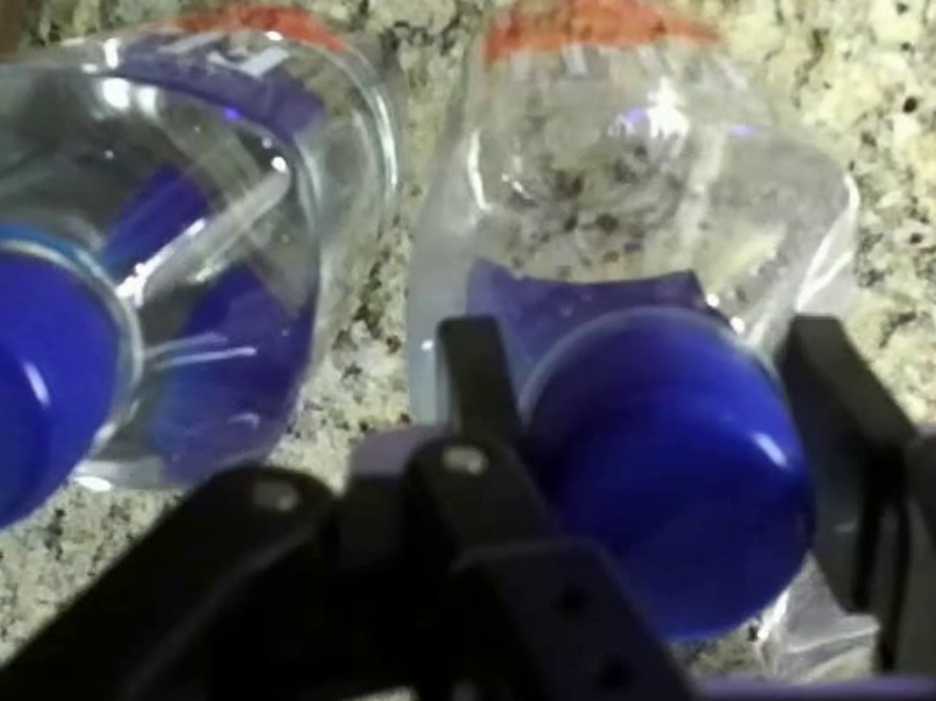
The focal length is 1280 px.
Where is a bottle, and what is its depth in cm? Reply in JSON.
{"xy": [149, 177], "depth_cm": 17.5}
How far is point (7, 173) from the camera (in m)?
0.169
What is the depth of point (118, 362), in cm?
16.2
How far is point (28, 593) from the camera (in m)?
0.357
